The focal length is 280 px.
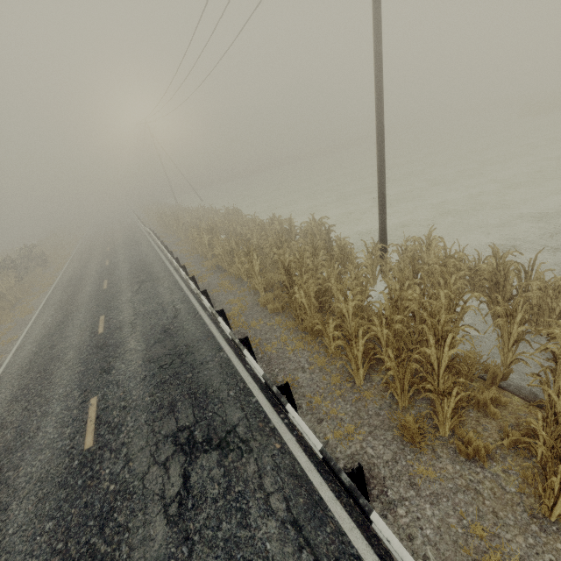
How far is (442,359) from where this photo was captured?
16.2 ft

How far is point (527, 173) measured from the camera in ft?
60.1

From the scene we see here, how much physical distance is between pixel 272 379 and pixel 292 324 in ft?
6.62

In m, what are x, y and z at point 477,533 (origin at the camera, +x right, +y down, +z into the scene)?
(2.50, 3.22, 3.57)

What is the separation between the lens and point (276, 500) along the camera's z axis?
4391mm

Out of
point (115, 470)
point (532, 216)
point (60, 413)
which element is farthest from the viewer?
point (532, 216)

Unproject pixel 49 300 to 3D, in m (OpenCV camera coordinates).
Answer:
(-13.90, 1.19, 16.88)

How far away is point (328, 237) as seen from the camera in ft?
44.2

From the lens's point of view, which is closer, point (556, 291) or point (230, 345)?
point (556, 291)

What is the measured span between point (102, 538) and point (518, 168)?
2771cm

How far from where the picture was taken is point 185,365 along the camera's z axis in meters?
7.92

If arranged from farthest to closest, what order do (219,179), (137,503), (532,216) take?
(219,179)
(532,216)
(137,503)

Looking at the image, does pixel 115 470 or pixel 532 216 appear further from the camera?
pixel 532 216

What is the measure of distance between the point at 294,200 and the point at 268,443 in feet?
88.6

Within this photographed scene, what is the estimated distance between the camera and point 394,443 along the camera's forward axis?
4922 mm

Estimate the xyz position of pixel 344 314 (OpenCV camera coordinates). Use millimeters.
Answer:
(1640, 859, 7141)

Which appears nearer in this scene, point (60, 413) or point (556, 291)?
point (556, 291)

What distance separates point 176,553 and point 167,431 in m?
2.28

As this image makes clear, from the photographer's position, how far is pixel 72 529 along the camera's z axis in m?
4.70

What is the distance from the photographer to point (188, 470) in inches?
203

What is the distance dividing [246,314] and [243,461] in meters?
5.42

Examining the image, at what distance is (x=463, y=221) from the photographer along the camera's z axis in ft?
45.1
